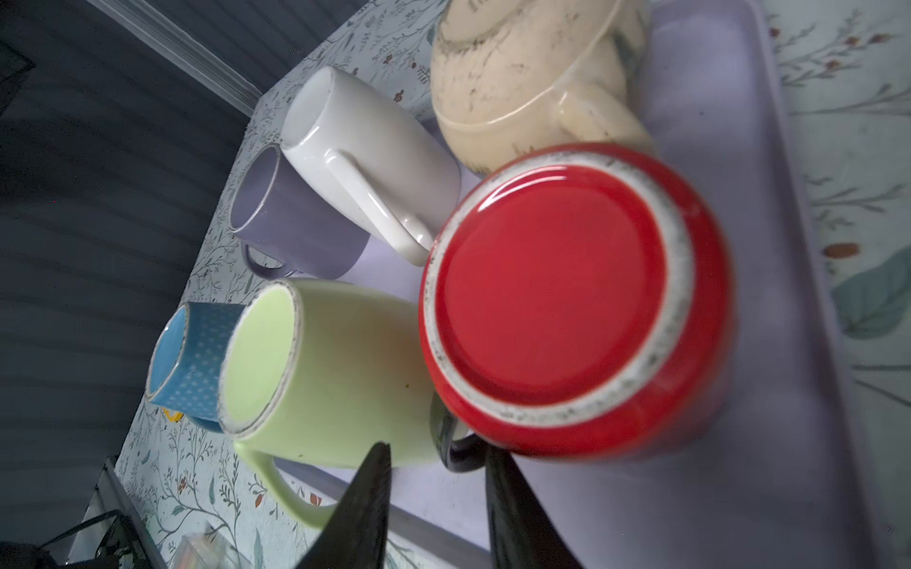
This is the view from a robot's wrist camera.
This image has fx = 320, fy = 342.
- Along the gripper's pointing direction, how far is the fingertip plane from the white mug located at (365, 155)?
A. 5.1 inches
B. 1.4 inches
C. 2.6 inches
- A.
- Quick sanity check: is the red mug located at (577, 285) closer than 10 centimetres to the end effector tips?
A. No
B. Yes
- B.
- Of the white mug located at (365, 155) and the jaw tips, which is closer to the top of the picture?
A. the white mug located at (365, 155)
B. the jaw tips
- A.
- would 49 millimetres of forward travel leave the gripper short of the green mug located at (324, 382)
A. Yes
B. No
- B.
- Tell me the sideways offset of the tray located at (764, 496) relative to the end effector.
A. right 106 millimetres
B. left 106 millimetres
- A.
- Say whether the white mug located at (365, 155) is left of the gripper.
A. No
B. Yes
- B.
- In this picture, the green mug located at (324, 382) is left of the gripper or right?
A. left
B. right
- A.
